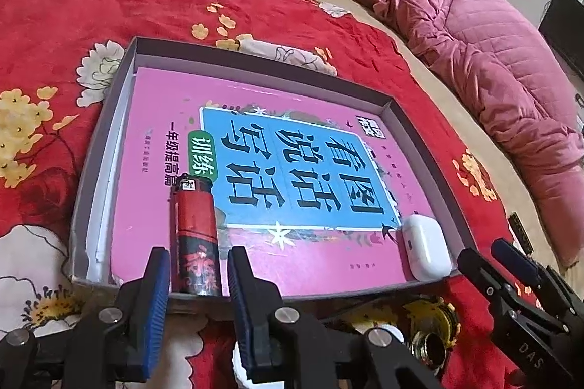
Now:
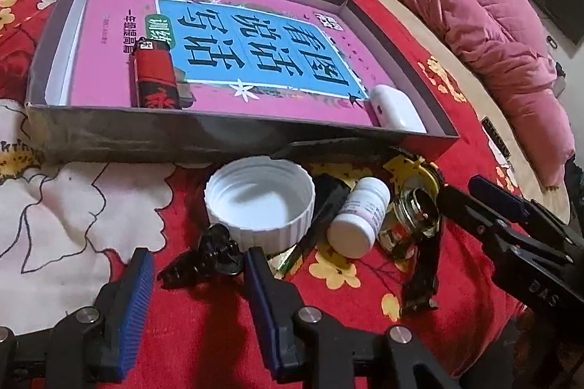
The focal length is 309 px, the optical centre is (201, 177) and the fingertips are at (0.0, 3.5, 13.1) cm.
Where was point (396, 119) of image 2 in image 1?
[424, 258]
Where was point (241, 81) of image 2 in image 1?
[280, 224]
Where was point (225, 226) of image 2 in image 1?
out of view
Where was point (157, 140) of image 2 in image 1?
[194, 307]
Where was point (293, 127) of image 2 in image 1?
[323, 302]
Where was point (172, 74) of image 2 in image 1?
[212, 221]
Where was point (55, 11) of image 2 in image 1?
[96, 129]
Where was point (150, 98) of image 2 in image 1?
[189, 259]
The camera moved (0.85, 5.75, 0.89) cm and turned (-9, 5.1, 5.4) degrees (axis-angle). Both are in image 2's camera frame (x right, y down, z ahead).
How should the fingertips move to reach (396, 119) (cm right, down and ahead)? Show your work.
Match in image 1: (424, 258)
Lens distortion: too large to triangulate
Depth ≈ 19.0 cm
Right of the camera ≈ 14.2 cm
Down from the camera ≈ -4.2 cm
Offset = (right, down, depth) − fingertips = (14.2, -4.2, 19.0) − (0.0, 3.5, 13.1) = (14.2, -7.7, 5.9) cm
Would closing now pinch that exact spot? no
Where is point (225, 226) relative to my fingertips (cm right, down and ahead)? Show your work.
Match in image 1: out of view, so can't triangulate
Depth ≈ 12.4 cm
Right of the camera = (x − centre x) × depth / focal length = (225 − 201) × 12.4 / 309 = 1.0 cm
Down from the camera = (y − centre y) × depth / focal length = (226 − 177) × 12.4 / 309 = 2.0 cm
Offset = (right, down, depth) − fingertips = (1.0, 2.0, 12.4) − (0.0, 3.5, 13.1) = (1.0, -1.5, -0.7) cm
Would closing now pinch that exact spot? maybe
